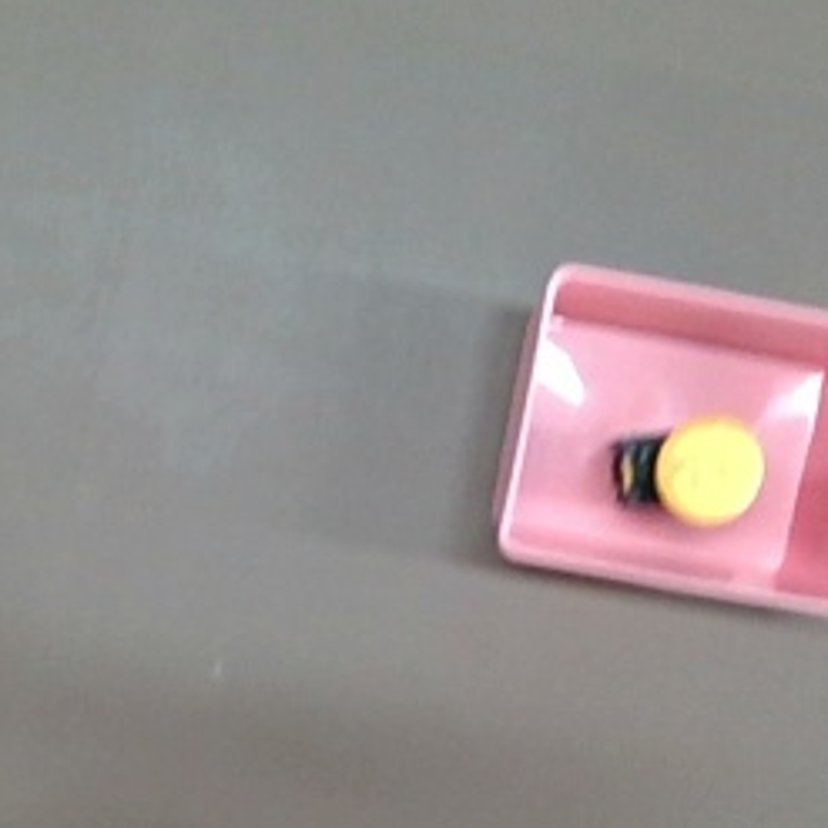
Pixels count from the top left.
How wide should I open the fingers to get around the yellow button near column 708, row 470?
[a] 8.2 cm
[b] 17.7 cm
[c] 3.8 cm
[c] 3.8 cm

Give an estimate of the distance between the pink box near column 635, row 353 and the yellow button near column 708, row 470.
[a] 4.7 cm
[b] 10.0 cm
[b] 10.0 cm

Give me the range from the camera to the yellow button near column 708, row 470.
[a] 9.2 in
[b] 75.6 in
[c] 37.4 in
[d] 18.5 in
[d] 18.5 in

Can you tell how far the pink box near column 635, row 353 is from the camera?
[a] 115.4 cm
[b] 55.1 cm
[b] 55.1 cm

